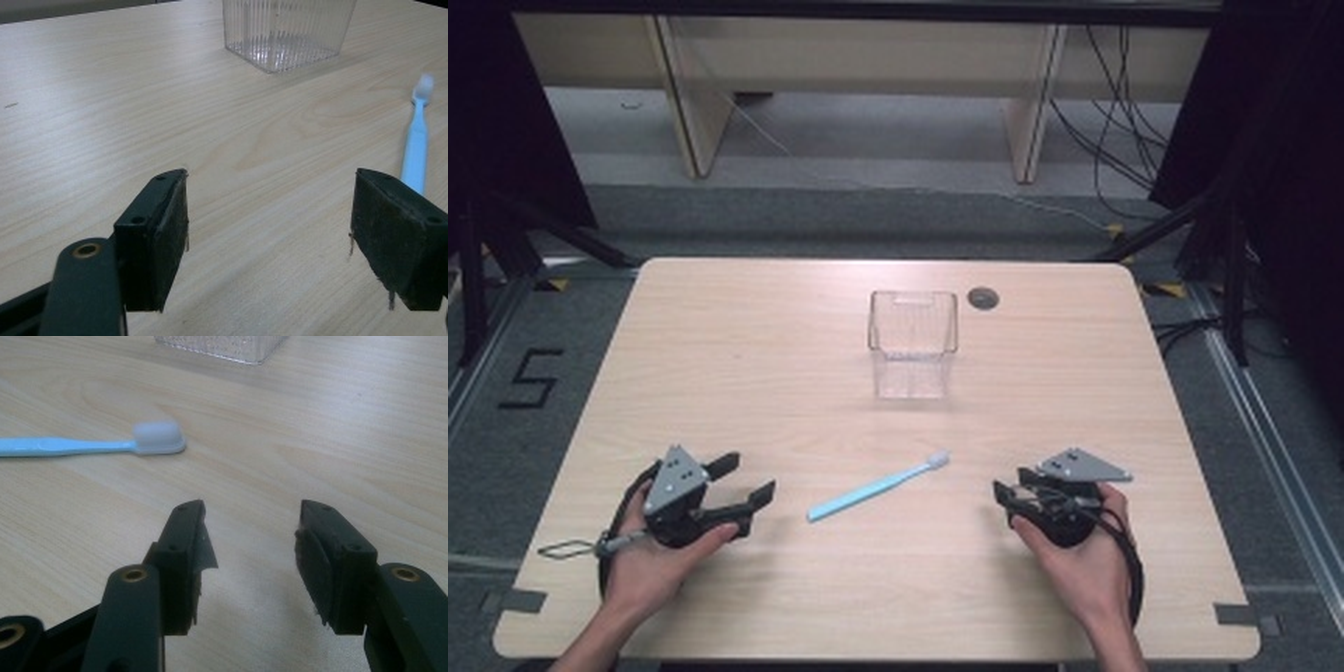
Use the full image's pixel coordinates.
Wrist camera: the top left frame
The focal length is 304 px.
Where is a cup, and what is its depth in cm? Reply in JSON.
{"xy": [287, 32], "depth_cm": 25.7}
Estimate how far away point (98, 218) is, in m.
0.146
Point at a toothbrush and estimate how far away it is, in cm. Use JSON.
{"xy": [416, 139], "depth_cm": 20.3}
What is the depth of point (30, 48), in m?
0.296
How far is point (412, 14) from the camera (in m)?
0.456
